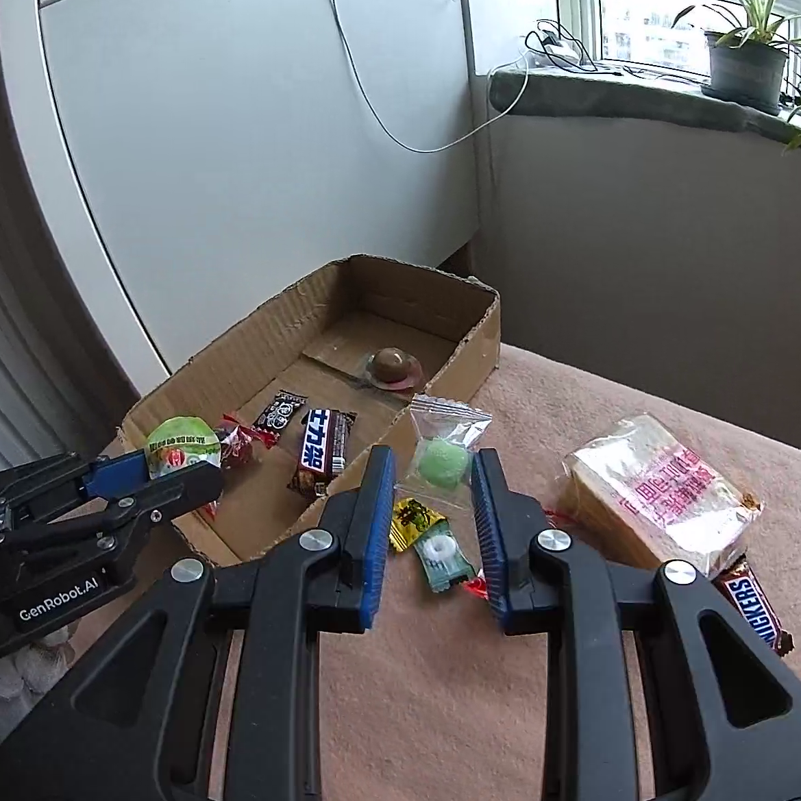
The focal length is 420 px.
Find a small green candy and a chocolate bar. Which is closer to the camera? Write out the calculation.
Small green candy: pixel (442, 465), depth ≈ 12.1 cm
Chocolate bar: pixel (739, 583), depth ≈ 15.9 cm
Depths: 12.1 < 15.9
Answer: small green candy
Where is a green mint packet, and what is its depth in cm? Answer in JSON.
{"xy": [446, 567], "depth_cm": 21.2}
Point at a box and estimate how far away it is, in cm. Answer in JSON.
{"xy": [309, 342], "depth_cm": 37.7}
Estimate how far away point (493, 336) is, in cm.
30.8
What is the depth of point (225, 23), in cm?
27.7
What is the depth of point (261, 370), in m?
0.340
